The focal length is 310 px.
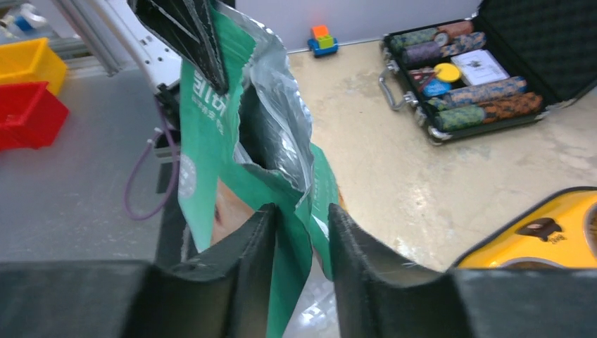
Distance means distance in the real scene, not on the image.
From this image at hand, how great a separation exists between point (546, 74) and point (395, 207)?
0.371m

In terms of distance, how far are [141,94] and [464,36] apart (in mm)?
722

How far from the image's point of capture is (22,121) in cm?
57.6

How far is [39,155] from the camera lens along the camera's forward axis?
626 mm

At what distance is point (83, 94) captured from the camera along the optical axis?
720mm

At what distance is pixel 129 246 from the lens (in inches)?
19.44

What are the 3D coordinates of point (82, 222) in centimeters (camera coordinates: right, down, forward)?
(-38.8, 8.7, 52.8)

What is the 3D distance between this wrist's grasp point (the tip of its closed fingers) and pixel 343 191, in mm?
373

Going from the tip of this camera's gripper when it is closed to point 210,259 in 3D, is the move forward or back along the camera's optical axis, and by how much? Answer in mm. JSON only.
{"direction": "back", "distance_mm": 68}

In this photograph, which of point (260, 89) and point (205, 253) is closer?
point (205, 253)

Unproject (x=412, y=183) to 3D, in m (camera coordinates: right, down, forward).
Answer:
(0.182, 0.017, 0.510)

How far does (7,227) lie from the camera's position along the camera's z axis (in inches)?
21.18

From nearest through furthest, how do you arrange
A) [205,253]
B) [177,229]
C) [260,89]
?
1. [205,253]
2. [260,89]
3. [177,229]

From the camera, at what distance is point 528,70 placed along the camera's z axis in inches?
22.14

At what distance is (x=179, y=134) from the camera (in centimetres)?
56.7

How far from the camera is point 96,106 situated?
27.22 inches

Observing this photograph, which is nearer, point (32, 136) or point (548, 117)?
point (548, 117)

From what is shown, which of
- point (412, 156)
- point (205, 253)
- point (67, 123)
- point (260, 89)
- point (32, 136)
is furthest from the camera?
point (67, 123)

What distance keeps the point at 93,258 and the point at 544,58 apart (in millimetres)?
847

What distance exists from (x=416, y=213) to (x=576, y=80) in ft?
1.132

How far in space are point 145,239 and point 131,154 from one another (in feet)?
0.645

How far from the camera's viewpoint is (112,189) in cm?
56.0

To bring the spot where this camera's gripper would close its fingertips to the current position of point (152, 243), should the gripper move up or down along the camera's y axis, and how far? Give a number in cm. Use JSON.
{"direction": "down", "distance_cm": 8.7}

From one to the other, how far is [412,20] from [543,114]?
0.388m

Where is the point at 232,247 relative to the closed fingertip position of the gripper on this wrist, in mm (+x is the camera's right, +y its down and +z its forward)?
(-19, -4, -58)

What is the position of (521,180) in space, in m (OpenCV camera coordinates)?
(0.353, 0.012, 0.492)

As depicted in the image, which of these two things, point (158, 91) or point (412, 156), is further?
point (412, 156)
